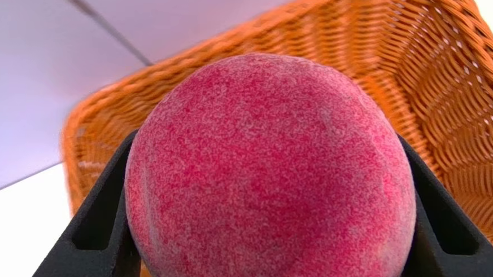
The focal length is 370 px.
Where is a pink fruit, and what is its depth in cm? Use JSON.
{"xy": [271, 194], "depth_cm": 7.0}
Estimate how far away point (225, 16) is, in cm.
24.8
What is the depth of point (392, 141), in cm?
8.1
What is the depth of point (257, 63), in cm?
9.0
